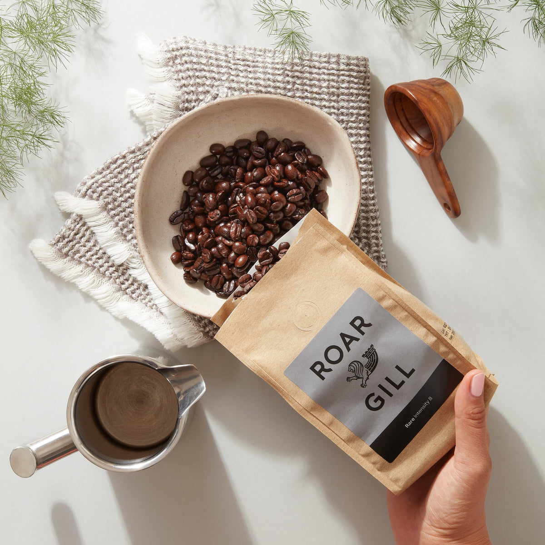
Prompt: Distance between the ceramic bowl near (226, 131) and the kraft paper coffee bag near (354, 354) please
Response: Approximately 22.8 centimetres

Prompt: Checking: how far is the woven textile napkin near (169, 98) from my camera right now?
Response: Approximately 56.6 centimetres

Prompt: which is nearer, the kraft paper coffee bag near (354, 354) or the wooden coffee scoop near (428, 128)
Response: The kraft paper coffee bag

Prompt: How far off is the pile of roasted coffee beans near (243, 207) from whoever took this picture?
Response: Approximately 53.5 centimetres

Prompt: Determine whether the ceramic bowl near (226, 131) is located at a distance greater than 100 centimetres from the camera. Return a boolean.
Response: False

